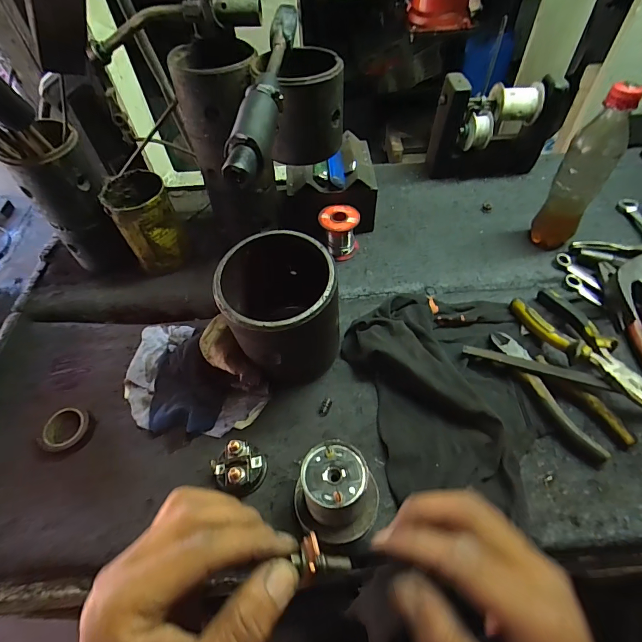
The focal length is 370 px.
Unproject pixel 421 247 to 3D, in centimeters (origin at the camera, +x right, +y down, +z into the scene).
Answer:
(14.2, -10.5, 52.9)

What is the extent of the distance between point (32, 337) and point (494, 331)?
0.555 meters

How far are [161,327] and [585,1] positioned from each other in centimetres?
114.9

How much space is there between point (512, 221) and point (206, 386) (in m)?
0.486

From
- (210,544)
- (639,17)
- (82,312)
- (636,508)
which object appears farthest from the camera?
(639,17)

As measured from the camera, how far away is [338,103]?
1.202 ft

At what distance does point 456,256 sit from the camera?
1.685 ft

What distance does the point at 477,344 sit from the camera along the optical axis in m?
0.428

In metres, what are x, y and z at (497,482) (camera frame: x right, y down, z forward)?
(0.160, 0.147, 0.339)

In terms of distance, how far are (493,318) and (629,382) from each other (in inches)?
5.53

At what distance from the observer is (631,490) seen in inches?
13.24

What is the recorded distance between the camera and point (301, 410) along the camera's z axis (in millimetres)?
405

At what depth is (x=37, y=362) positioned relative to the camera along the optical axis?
17.51 inches

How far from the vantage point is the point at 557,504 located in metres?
0.333

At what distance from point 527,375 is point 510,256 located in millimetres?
193

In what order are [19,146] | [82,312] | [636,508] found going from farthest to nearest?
[82,312] > [19,146] > [636,508]

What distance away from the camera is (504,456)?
0.351 metres

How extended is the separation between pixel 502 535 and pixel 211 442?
282 mm

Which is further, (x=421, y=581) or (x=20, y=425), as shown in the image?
(x=20, y=425)

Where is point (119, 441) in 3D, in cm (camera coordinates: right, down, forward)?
(-21.1, 12.6, 39.2)

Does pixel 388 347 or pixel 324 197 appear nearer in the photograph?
pixel 388 347

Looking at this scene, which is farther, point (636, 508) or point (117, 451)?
point (117, 451)

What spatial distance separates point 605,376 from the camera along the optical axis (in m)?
0.368
